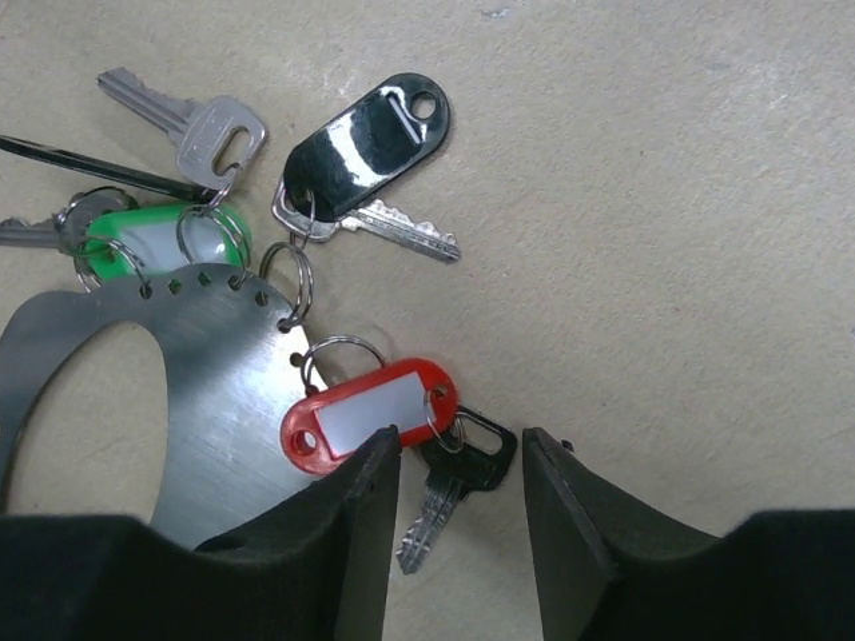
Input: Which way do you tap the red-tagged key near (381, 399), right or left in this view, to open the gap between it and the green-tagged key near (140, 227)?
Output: right
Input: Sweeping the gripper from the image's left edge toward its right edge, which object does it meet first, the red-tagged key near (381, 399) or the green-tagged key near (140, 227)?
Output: the green-tagged key
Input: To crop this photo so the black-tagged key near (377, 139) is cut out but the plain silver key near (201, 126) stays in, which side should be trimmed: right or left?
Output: right
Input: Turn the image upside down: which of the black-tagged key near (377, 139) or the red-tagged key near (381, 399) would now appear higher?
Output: the red-tagged key
